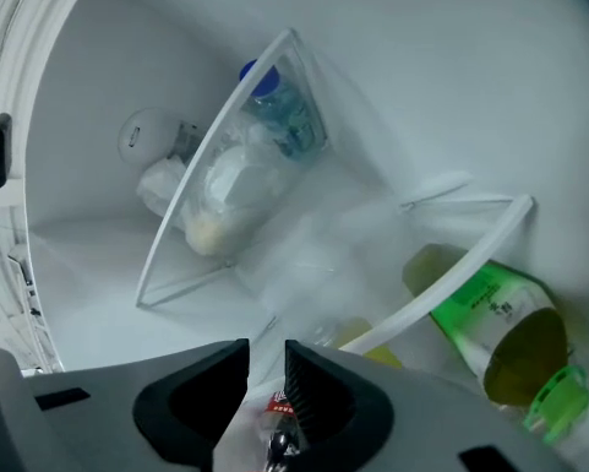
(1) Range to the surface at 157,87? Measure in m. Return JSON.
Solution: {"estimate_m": 0.20}
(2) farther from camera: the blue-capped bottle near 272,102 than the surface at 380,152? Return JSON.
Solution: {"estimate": false}
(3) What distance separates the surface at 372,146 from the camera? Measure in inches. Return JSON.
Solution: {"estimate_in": 9}
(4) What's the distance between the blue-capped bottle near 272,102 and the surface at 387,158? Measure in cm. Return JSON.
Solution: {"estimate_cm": 16}
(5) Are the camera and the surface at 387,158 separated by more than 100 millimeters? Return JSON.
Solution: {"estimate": true}
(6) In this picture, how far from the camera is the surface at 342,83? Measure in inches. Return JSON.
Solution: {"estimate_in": 6}
